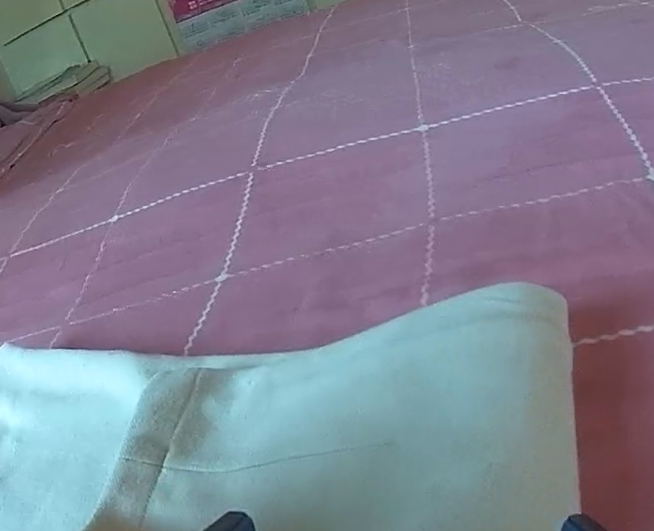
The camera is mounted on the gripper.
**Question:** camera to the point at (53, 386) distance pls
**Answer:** 0.401 m

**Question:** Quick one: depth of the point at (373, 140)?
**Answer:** 0.557 m

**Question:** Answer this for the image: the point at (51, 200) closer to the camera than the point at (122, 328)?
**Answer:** no

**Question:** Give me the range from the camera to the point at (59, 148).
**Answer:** 1.101 m

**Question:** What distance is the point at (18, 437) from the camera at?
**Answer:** 0.380 m

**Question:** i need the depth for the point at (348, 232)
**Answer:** 0.449 m

